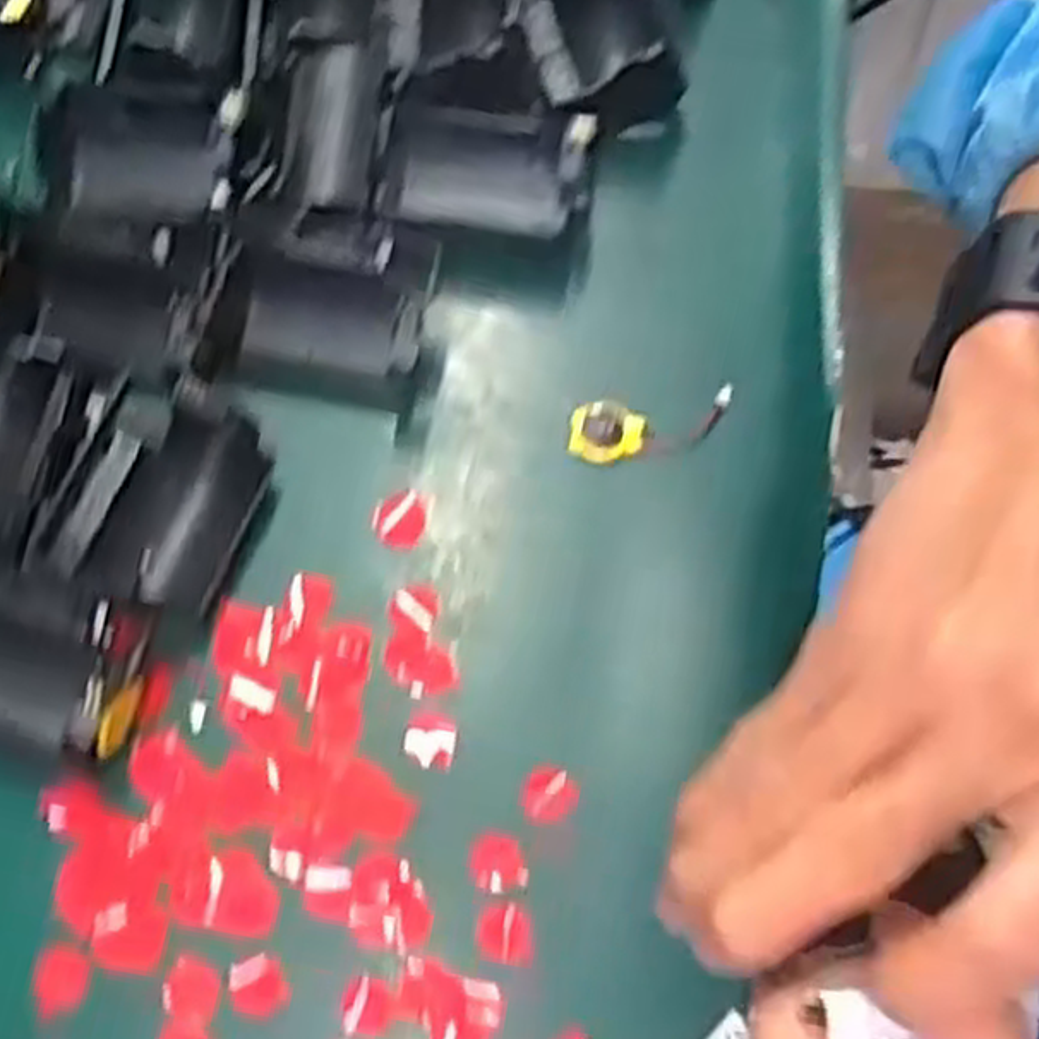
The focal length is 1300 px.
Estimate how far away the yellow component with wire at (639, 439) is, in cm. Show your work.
Edges: (566, 437), (727, 415)
True size ~ 5.5 cm
Apparent size = sqrt((727 - 566)**2 + (437 - 415)**2) = 162 px
Depth = focal length * true size / apparent size = 1300 * 5.5 / 162 = 44.1 cm
